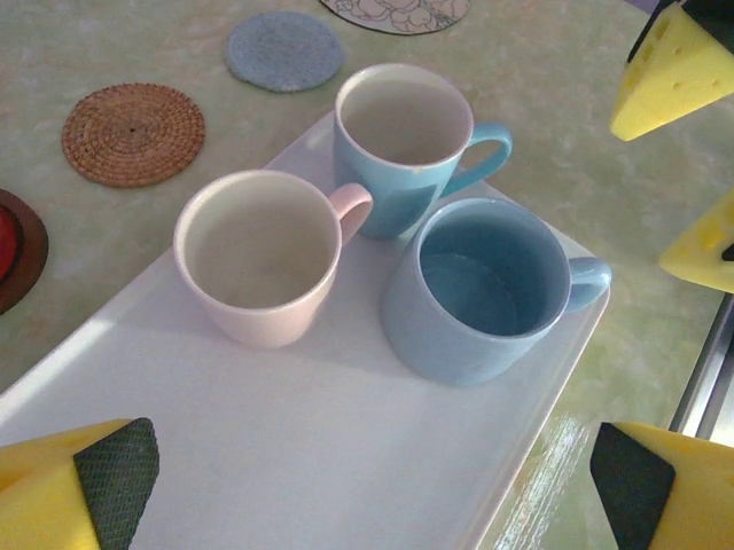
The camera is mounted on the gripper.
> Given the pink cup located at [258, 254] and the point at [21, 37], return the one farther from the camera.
The point at [21, 37]
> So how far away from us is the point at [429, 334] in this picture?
Roughly 25.4 centimetres
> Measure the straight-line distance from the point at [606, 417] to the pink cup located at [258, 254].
Roughly 26.3 centimetres
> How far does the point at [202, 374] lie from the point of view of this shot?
Roughly 28.8 centimetres
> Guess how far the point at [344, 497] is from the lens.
Roughly 26.8 centimetres
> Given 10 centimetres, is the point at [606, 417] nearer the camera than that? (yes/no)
No
